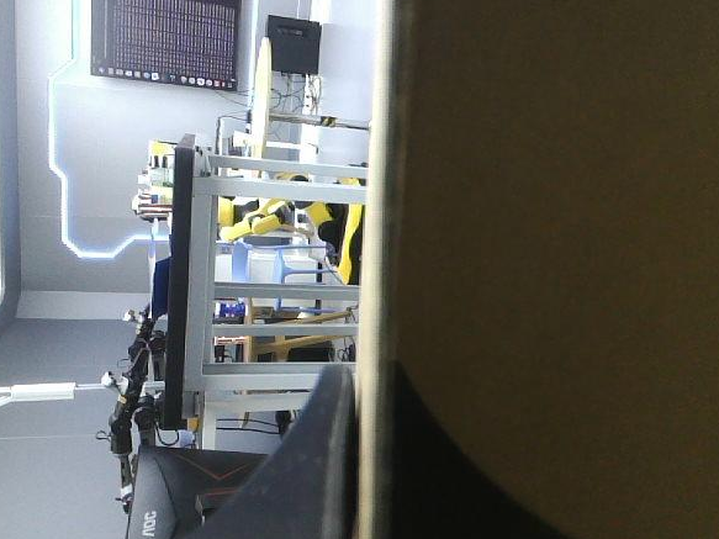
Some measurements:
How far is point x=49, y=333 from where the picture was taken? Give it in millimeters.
~6350 millimeters.
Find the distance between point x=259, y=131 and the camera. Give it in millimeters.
~3636 millimeters.
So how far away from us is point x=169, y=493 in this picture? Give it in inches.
~66.3 inches.
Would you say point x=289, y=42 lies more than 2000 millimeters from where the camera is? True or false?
True.
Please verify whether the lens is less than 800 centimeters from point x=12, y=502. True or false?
True.
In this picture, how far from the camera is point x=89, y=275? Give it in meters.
~6.609 meters.
